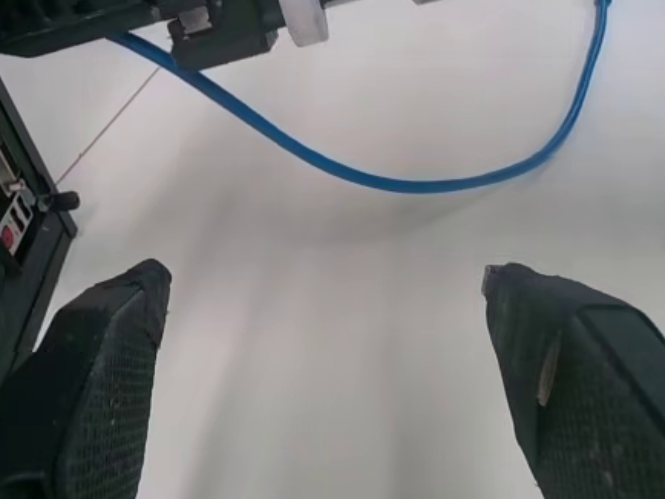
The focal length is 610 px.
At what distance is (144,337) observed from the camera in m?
0.088

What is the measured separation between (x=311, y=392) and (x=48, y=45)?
143 millimetres

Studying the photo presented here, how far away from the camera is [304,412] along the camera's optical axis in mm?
210

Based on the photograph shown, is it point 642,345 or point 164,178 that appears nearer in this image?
point 642,345

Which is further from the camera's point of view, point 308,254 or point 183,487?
point 308,254

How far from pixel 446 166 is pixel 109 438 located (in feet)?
0.806

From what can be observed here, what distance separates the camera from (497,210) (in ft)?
0.888

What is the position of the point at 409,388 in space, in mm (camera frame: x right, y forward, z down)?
(26, 213, 48)

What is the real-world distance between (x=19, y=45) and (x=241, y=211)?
0.134m

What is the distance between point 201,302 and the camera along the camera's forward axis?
0.830 ft

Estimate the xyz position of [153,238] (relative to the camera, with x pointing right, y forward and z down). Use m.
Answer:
(-0.086, 0.285, -0.005)

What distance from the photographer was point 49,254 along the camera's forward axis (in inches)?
10.60

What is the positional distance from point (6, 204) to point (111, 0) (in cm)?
11.8

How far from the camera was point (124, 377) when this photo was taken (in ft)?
0.252

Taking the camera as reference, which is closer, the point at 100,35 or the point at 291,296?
the point at 100,35

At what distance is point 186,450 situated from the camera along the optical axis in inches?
8.05

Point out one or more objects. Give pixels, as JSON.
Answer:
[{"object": "cable", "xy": [403, 184]}]

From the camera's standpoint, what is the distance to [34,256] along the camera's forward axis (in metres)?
0.255
